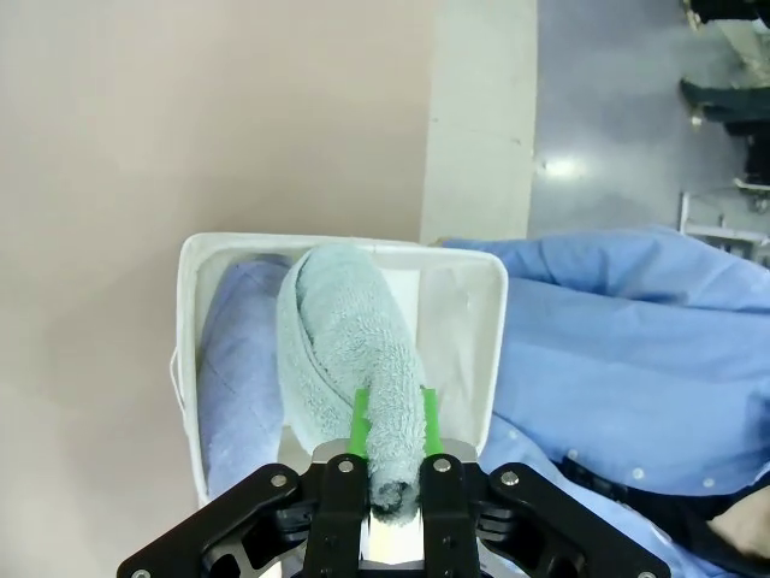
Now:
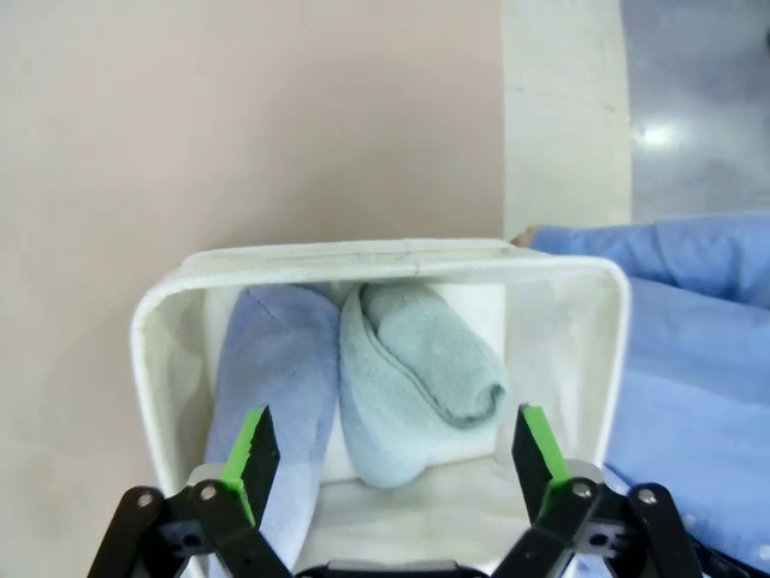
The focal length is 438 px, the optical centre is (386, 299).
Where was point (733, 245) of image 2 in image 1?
[602, 254]
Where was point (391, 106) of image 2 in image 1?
[348, 135]
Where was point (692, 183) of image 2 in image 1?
[589, 212]
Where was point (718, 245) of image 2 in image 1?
[590, 253]
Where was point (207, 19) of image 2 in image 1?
[218, 48]
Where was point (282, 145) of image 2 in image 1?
[266, 155]
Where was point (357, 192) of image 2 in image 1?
[318, 197]
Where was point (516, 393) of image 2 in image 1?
[425, 355]
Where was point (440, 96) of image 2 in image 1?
[384, 130]
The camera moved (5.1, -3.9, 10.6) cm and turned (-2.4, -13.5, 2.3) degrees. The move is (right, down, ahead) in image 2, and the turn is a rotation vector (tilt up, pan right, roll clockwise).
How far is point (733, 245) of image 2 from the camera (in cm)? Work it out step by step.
Same point in image 1: (602, 254)
Lens distortion: too large to triangulate
Depth: about 32.2 cm
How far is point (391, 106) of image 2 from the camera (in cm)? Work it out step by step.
Same point in image 1: (348, 135)
Lens distortion: too large to triangulate
Depth: about 32.2 cm
